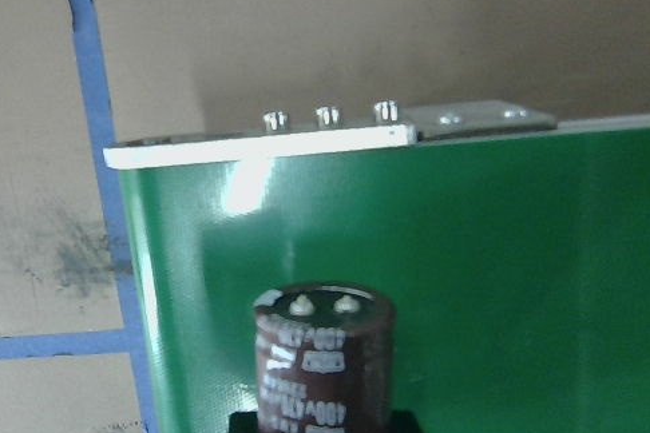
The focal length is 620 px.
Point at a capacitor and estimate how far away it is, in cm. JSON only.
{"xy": [324, 345], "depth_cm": 11.9}
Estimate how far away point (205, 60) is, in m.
0.223
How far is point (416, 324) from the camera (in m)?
0.169
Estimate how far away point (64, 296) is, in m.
0.253
